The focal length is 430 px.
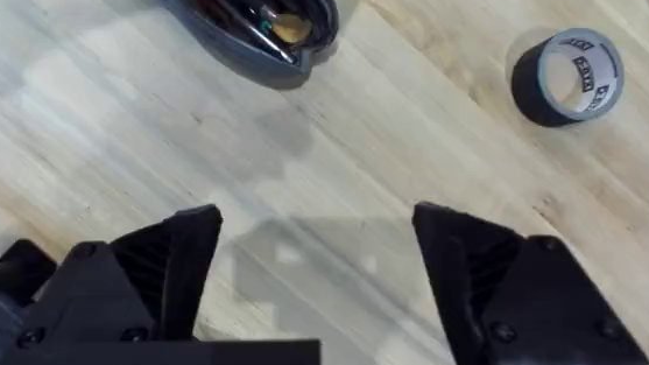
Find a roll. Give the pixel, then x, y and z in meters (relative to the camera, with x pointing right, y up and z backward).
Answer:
(571, 76), at (0.275, 0.118, -0.482)

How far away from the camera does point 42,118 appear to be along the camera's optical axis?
41.5 centimetres

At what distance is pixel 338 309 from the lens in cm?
44.6

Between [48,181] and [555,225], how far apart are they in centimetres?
53.4

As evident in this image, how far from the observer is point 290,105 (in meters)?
0.445

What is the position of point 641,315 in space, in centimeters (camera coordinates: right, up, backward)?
(35.7, -15.0, -48.7)

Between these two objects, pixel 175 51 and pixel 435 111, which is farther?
pixel 435 111

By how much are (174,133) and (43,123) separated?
0.126 meters

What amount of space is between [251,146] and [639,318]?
47.3 cm

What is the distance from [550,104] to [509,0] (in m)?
0.135

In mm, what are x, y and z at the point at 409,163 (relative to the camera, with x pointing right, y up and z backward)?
(91, 20, -459)

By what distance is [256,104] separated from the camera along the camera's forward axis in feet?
1.446

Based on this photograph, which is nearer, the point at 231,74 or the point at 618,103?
the point at 231,74

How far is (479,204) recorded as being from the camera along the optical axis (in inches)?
18.39

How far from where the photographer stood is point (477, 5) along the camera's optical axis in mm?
472

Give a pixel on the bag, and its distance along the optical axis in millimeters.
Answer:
(274, 61), 404 millimeters

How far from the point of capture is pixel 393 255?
1.491ft

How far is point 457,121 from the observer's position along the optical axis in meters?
0.466

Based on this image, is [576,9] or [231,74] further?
[576,9]
